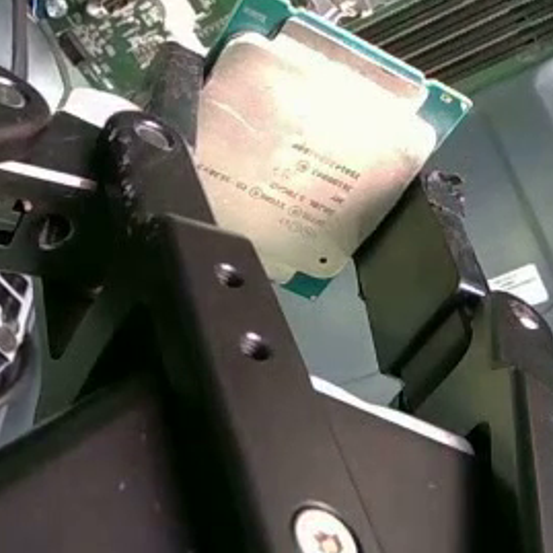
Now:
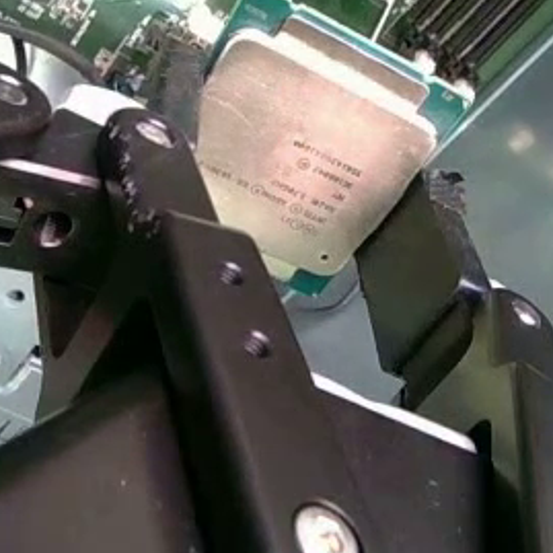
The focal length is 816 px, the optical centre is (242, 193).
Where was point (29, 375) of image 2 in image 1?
out of view
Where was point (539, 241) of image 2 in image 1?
hidden
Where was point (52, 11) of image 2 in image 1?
out of view
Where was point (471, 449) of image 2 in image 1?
on the gripper
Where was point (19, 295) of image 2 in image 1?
out of view
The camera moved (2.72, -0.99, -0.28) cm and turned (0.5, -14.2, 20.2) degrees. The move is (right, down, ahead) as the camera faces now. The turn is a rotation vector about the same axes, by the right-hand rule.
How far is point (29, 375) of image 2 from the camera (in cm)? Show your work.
In image 1: out of view, so can't triangulate
Depth ~ 30.7 cm
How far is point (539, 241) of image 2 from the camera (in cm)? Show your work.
In image 1: hidden, so can't triangulate
Depth ~ 25.5 cm
